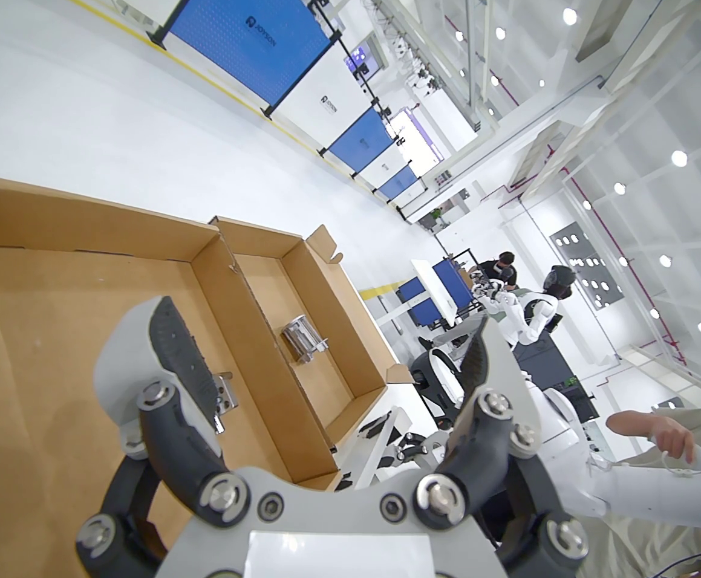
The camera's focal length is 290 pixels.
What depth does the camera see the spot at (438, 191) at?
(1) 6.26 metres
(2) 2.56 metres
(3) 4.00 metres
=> (1)
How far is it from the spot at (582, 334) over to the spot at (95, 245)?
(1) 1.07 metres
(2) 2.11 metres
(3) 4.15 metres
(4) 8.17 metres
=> (4)
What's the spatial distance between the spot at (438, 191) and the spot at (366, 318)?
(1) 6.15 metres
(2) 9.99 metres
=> (1)
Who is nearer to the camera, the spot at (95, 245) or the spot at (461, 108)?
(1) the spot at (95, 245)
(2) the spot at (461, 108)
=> (1)
